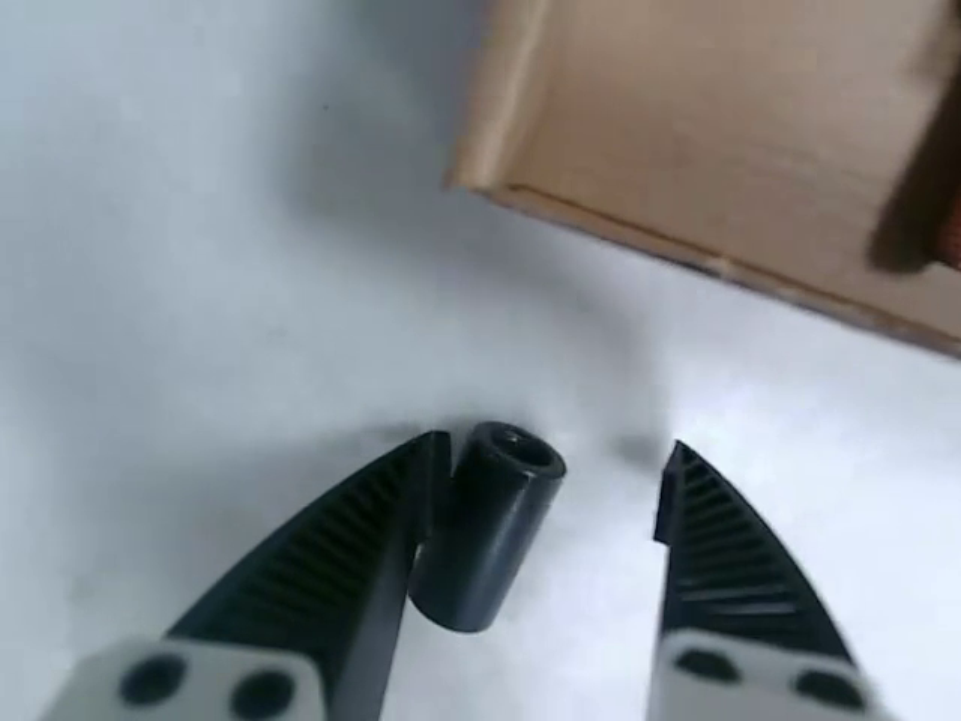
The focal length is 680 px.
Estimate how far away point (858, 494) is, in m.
0.120
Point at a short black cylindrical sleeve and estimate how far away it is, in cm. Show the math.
Location: (488, 526)
Endpoints: (435, 622), (527, 433)
Span in pixels = √((527 - 435)² + (622 - 433)²) = 210 px
Physical span ≈ 4.0 cm
Depth = focal length · physical span / span in pixels = 680 · 4.0 / 210 = 13.0 cm
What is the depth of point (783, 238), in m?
0.111
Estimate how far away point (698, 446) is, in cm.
11.9
